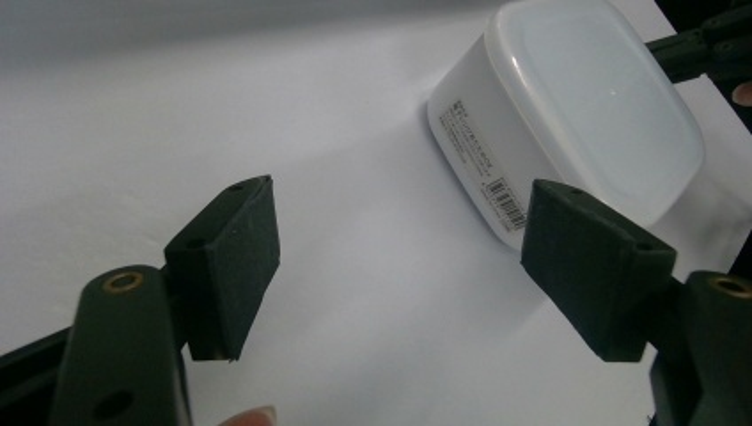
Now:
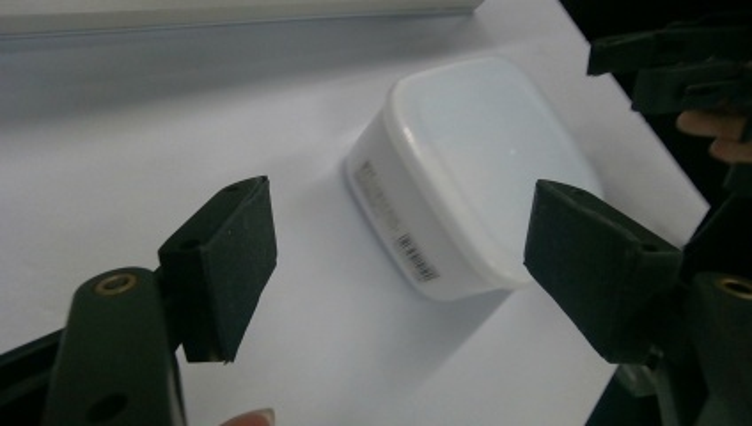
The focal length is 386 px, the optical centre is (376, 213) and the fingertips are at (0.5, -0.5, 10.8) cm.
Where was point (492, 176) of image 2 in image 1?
[595, 115]
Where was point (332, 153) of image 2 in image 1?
[411, 98]
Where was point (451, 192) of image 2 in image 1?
[560, 127]
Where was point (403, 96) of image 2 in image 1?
[507, 23]
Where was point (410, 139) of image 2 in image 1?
[517, 69]
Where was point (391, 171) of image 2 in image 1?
[488, 108]
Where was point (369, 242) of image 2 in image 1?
[452, 191]
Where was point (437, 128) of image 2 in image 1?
[541, 60]
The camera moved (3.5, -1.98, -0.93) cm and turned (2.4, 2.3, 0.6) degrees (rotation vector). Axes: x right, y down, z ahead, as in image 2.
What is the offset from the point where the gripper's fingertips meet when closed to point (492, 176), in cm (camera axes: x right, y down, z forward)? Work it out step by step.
Match in image 1: (595, 115)
Lens distortion: small
Without the rotation = (595, 115) rotated by (-2.4, -2.3, -0.6) degrees = (572, 132)
Parallax in x = 572 − 492 = 80 px
Pixels from centre = 572 − 376 = 196 px
Depth = (focal length × move right − pixels from centre × move ahead) / parallax = (386 × 3.5 − 196 × (-0.93)) / 80 = (1351 − (-182.28)) / 80 = 1533.28 / 80 = 19.2 cm
Right of the camera = (x − centre x) × depth / focal length = (492 − 376) × 19.2 / 386 = 5.8 cm
Down from the camera = (y − centre y) × depth / focal length = (176 − 213) × 19.2 / 386 = -1.8 cm
Offset = (right, down, depth) − fingertips = (5.8, -1.8, 19.2) − (0.5, -0.5, 10.8) = (5.3, -1.3, 8.4) cm
Between the fingers? no
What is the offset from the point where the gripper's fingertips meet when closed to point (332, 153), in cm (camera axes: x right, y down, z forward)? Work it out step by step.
Match in image 1: (411, 98)
Lens distortion: small
Without the rotation = (411, 98) rotated by (-2.4, -2.3, -0.6) degrees = (394, 115)
Parallax in x = 394 − 332 = 62 px
Pixels from centre = 394 − 376 = 18 px
Depth = (focal length × move right − pixels from centre × move ahead) / parallax = (386 × 3.5 − 18 × (-0.93)) / 62 = (1351 − (-16.74)) / 62 = 1367.74 / 62 = 22.1 cm
Right of the camera = (x − centre x) × depth / focal length = (332 − 376) × 22.1 / 386 = -2.5 cm
Down from the camera = (y − centre y) × depth / focal length = (153 − 213) × 22.1 / 386 = -3.4 cm
Offset = (right, down, depth) − fingertips = (-2.5, -3.4, 22.1) − (0.5, -0.5, 10.8) = (-3.0, -2.9, 11.3) cm
Between the fingers? no
